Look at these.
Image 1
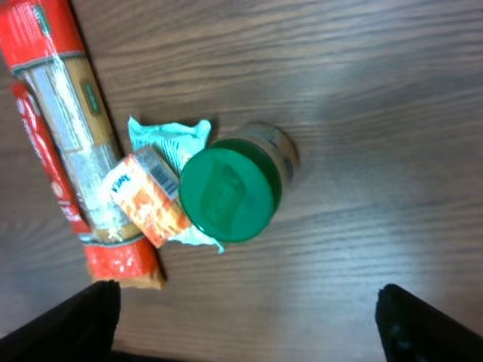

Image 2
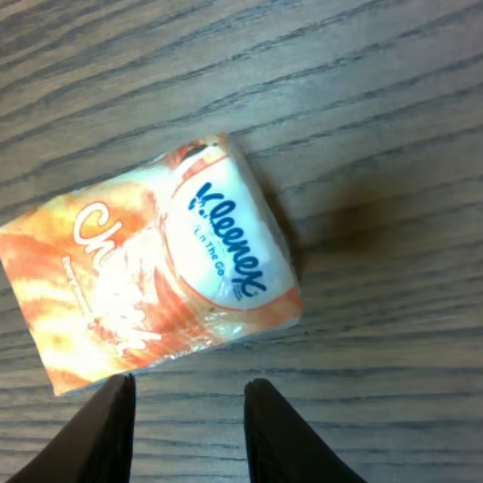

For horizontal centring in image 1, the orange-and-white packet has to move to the right.
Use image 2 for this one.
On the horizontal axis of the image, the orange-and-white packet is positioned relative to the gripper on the left.
